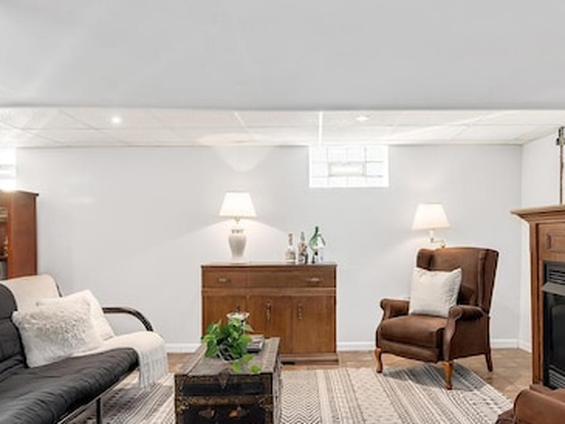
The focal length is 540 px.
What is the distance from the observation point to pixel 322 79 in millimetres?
2909

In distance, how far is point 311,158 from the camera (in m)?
5.99

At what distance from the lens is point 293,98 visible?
3320 mm

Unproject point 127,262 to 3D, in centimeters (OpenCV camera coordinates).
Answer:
(-168, 56, 598)

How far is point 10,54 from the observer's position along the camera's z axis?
8.34ft

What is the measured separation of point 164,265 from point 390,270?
247cm

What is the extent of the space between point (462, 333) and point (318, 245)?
180 cm

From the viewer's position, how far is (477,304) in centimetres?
471

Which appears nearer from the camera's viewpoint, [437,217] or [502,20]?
[502,20]

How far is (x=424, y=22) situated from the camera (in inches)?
82.7

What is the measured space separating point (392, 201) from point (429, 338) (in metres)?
1.91

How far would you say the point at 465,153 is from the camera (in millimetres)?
5860

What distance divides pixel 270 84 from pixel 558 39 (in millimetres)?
1424

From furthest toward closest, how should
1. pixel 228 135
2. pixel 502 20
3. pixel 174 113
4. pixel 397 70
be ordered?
1. pixel 228 135
2. pixel 174 113
3. pixel 397 70
4. pixel 502 20

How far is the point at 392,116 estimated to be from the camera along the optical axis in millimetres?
4589

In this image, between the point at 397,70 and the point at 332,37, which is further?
the point at 397,70

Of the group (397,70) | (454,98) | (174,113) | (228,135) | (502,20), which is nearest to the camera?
(502,20)

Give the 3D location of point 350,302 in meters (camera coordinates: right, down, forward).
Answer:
(0.75, 1.00, 5.86)

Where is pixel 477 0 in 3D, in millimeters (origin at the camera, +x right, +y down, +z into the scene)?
(673, -721, 1897)

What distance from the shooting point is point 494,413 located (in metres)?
3.58

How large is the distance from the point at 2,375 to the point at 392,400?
2.67m

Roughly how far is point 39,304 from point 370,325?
3.34 m
